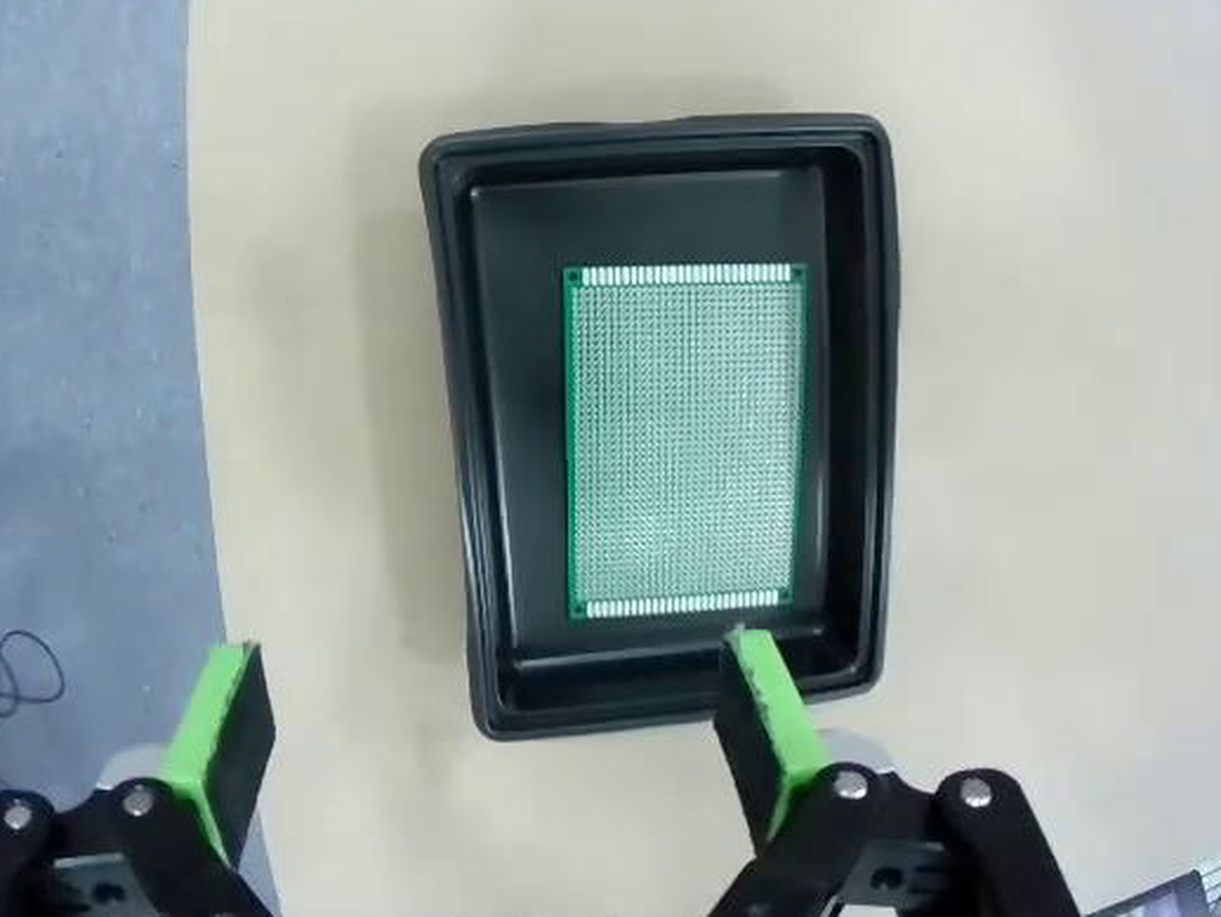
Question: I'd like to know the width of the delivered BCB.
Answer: around 3.1in

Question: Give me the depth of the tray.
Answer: around 9.5in

